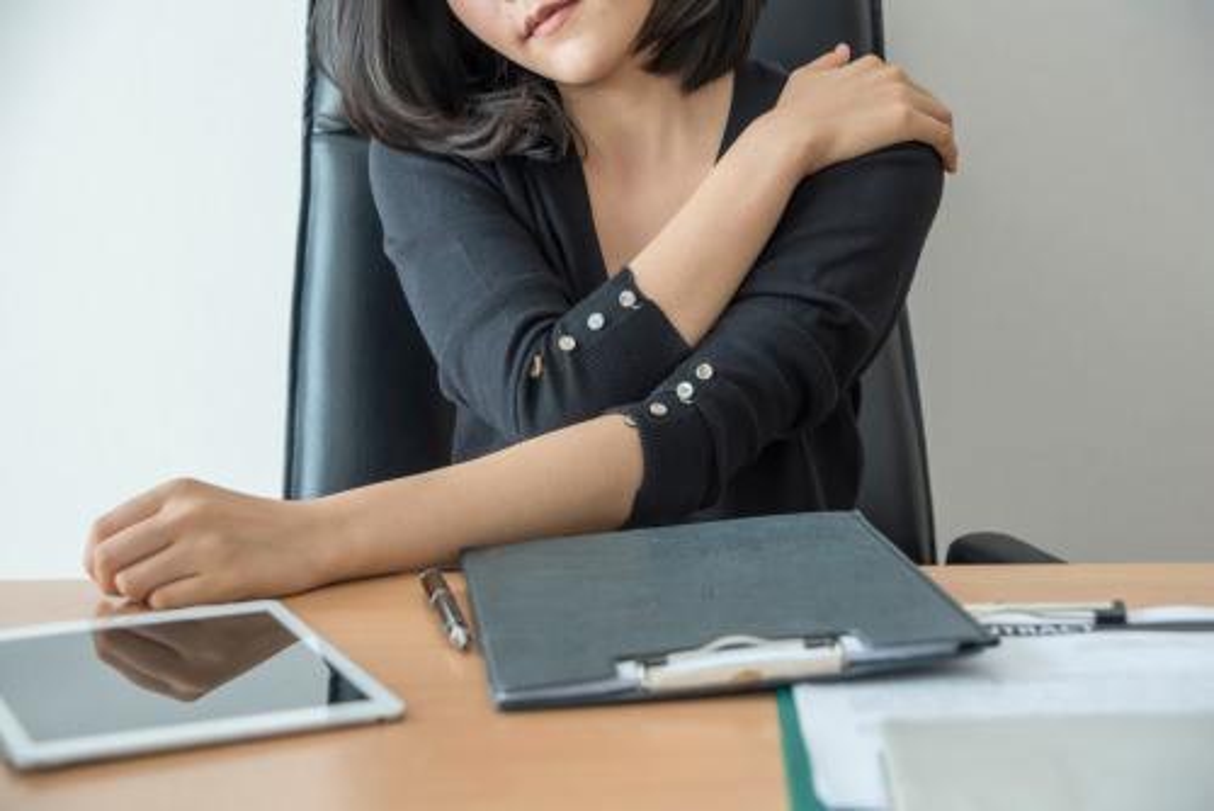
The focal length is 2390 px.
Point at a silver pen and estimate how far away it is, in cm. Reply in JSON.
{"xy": [445, 608], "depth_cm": 133.5}
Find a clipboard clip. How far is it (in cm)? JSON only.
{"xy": [739, 664], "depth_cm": 119.9}
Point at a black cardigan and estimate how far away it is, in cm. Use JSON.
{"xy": [627, 350], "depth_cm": 165.7}
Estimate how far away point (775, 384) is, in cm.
163.4
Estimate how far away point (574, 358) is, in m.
1.659
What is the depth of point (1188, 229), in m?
2.279
